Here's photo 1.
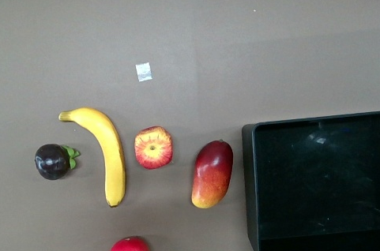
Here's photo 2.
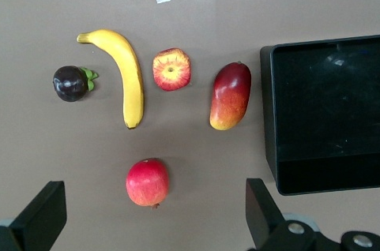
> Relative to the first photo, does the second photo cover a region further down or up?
down
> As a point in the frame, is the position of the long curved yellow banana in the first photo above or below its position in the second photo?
below
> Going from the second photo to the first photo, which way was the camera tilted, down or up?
up
